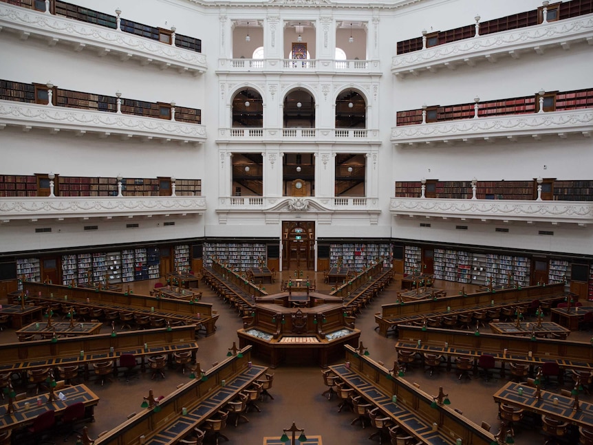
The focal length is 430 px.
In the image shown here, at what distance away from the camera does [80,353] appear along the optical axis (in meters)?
9.64

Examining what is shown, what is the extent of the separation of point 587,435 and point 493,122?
48.2 feet

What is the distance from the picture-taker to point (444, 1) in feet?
66.9

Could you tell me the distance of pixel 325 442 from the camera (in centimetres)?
754

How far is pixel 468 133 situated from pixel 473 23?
5.18 metres

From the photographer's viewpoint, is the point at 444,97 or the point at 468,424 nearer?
the point at 468,424

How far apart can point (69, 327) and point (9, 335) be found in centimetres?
262

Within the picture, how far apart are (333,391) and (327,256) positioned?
13.1 metres

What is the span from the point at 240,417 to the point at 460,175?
16061mm

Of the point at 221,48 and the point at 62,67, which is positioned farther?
the point at 221,48

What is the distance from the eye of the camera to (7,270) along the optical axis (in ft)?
53.6

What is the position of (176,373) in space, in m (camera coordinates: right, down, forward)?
(-2.89, 3.62, 10.30)

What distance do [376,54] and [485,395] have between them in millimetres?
17986

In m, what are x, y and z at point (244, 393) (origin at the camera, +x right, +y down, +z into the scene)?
(-1.02, 3.35, 8.41)

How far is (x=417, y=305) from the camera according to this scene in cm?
1338

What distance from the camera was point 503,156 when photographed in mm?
19031

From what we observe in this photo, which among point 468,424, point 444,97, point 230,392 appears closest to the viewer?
point 468,424

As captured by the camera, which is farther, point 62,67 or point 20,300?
point 62,67

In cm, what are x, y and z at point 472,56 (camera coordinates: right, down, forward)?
(786, -738, 1908)

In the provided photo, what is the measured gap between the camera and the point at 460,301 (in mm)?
13969

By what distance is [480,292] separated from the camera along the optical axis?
14695 mm

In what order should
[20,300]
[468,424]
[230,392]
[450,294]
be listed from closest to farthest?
[468,424]
[230,392]
[20,300]
[450,294]

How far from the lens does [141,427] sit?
6.54m
